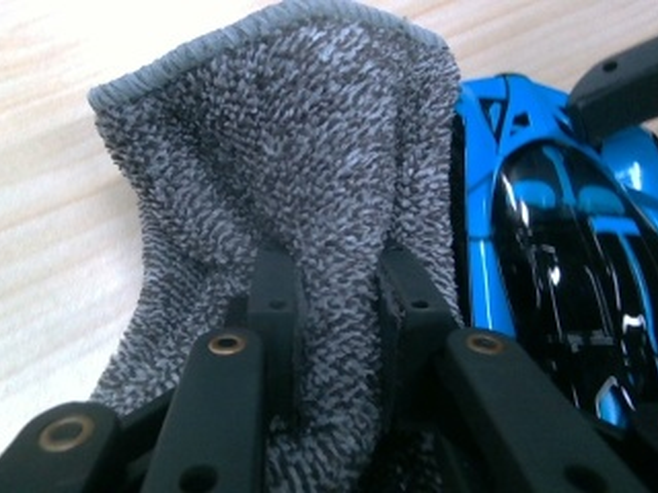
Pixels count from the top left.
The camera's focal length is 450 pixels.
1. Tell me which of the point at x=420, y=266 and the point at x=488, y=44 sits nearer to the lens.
The nearer to the camera, of the point at x=420, y=266 and the point at x=488, y=44, is the point at x=420, y=266.
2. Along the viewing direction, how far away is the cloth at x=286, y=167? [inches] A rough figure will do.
The distance from the camera to the cloth at x=286, y=167 is 3 in.
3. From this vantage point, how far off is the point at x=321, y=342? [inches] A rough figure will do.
The point at x=321, y=342 is at a depth of 3 in.
